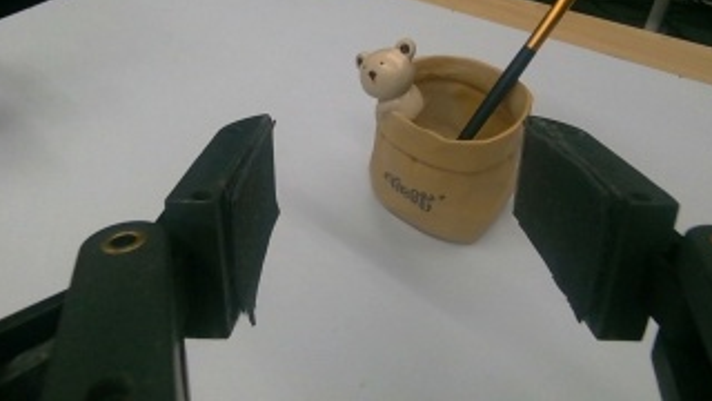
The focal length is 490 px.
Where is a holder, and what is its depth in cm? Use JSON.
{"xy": [448, 161], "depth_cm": 22.8}
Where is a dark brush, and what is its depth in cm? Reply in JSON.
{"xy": [519, 59], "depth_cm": 24.3}
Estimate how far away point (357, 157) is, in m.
0.328
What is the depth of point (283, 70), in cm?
41.5
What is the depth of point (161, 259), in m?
0.063
